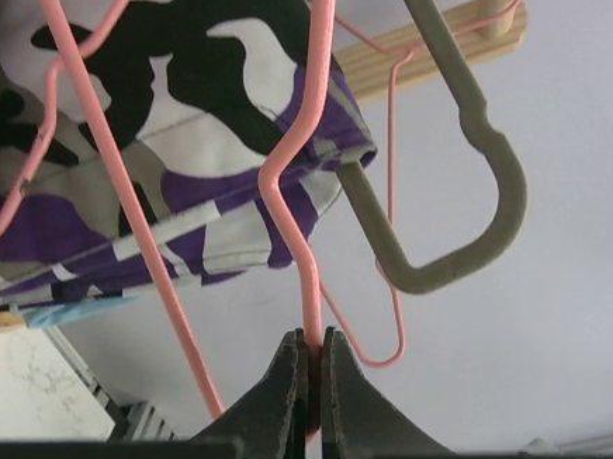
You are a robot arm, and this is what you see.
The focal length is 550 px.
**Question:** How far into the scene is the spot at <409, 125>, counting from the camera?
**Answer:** About 56.8 cm.

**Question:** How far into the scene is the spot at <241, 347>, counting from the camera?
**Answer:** About 74.2 cm.

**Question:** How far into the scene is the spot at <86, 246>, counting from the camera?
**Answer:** About 24.4 cm.

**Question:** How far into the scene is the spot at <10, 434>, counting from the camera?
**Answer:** About 55.9 cm.

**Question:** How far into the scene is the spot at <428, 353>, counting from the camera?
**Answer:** About 72.0 cm.

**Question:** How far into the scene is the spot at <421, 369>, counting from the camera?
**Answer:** About 73.8 cm.

